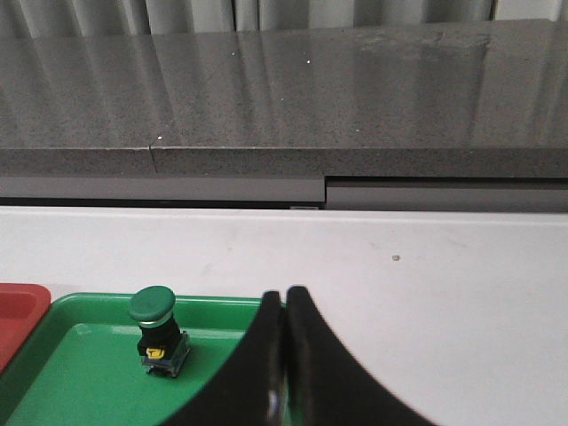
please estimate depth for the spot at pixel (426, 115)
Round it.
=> The depth is 0.59 m.
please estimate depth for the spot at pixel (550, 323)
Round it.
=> The depth is 0.42 m.
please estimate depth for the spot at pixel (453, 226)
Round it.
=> The depth is 0.54 m.
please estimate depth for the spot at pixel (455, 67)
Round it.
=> The depth is 0.74 m.
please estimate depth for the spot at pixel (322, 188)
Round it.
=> The depth is 0.59 m.
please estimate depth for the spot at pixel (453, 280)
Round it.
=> The depth is 0.47 m.
